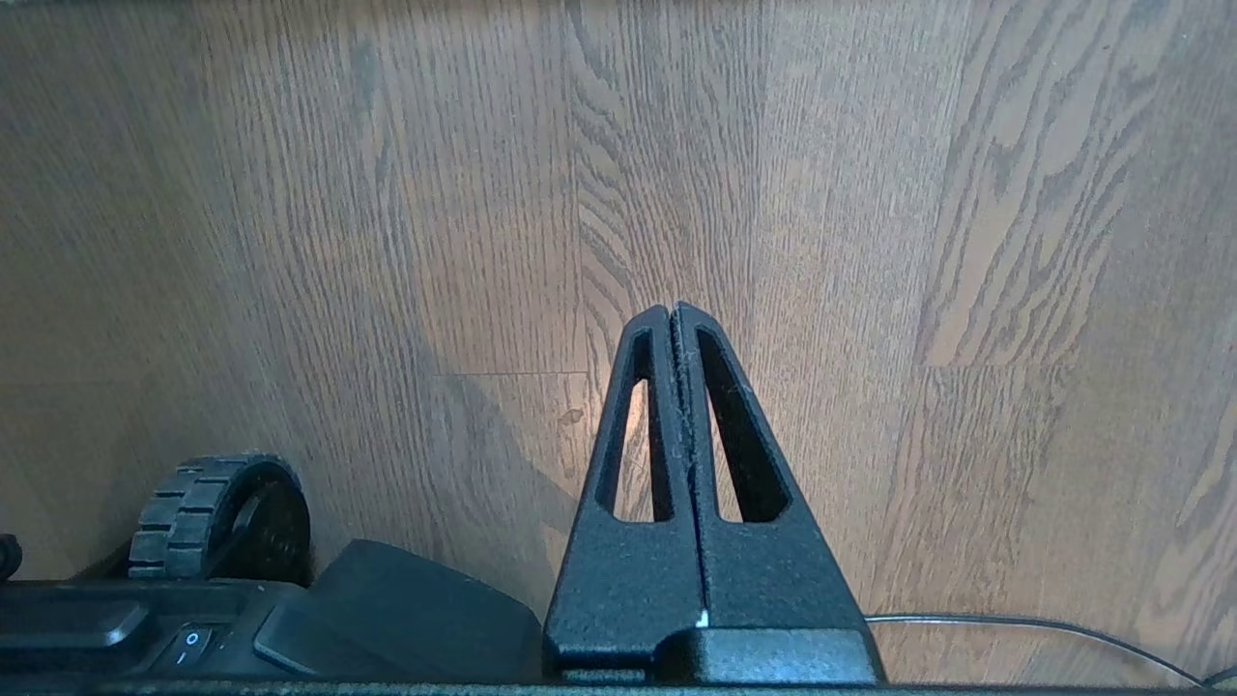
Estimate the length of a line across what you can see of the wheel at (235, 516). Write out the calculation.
True size ≈ 12.0 cm
Opposite edges: (141, 514), (308, 519)
Apparent size = √((308 − 141)² + (519 − 514)²) = 167 px
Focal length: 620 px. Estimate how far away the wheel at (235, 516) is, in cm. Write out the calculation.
Distance = focal length × true size ÷ apparent size = 620 × 12.0 ÷ 167 = 44.6 cm
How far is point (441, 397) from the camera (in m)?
0.501
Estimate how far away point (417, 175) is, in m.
0.432
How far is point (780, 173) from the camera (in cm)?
41.9
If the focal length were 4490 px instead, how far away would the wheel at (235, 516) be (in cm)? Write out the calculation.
Distance = focal length × true size ÷ apparent size = 4490 × 12.0 ÷ 167 = 322.6 cm
